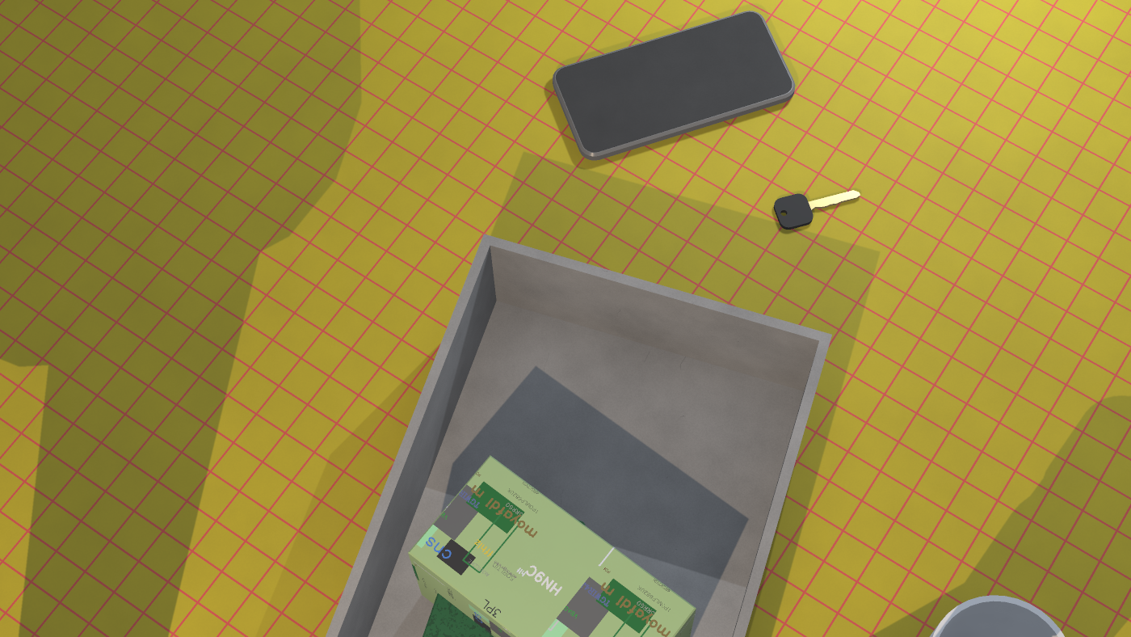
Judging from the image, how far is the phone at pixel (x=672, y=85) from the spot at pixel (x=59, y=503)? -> around 44.6 centimetres
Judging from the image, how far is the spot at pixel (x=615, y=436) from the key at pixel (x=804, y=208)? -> around 18.8 centimetres
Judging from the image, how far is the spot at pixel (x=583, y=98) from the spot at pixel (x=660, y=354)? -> around 17.8 centimetres
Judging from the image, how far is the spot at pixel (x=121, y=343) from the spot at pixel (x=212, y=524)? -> around 12.8 centimetres
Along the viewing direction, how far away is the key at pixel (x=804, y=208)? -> around 102.9 centimetres
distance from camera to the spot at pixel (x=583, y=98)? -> around 105.8 centimetres
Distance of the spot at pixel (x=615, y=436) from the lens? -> around 96.8 centimetres
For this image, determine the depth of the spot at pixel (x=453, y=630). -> around 88.3 centimetres
